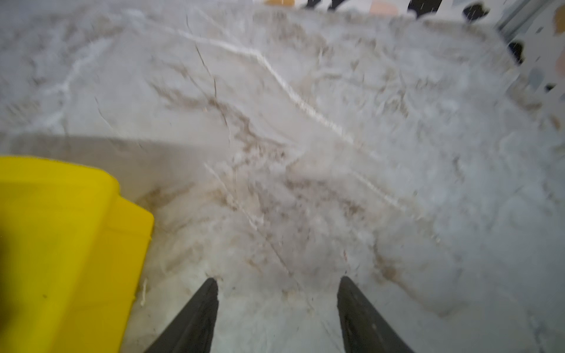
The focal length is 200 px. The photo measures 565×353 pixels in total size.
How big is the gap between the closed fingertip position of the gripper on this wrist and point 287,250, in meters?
0.092

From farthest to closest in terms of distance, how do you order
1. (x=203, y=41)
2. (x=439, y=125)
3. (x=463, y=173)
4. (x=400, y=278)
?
(x=203, y=41)
(x=439, y=125)
(x=463, y=173)
(x=400, y=278)

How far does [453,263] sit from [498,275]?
0.142 feet

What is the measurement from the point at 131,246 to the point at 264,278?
10.6cm

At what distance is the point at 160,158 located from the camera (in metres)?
0.210

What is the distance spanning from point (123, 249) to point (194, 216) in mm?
60

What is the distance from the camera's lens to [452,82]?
285mm

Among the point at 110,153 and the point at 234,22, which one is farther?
the point at 234,22

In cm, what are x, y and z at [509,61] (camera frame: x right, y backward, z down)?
(36.2, -31.0, -16.4)

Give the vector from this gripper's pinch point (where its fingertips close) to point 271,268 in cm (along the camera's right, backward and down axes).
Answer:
(-0.5, -8.3, 2.9)

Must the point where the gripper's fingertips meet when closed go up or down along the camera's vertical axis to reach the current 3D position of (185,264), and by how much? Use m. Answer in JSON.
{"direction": "down", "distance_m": 0.025}

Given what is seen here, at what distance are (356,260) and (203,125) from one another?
0.685ft

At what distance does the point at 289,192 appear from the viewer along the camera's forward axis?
206 millimetres

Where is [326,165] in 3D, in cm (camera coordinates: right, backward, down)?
(5.3, -22.1, -0.8)

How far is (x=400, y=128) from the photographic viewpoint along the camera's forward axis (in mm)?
247

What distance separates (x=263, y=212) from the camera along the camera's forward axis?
0.644 ft

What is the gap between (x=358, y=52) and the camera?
0.295m

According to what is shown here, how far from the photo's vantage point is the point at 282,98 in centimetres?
25.3

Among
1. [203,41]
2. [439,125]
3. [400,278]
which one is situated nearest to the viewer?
[400,278]

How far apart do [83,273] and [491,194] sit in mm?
363

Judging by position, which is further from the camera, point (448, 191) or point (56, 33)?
point (56, 33)

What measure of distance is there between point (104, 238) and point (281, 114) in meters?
0.195

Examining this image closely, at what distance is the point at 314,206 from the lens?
20.2 centimetres

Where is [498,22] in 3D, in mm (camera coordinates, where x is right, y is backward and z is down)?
(409, -369, -262)

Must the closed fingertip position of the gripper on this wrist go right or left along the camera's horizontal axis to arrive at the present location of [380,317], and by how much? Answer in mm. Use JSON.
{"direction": "right", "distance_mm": 36}

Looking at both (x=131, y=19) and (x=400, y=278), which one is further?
(x=131, y=19)

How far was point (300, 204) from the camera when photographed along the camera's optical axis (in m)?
0.202
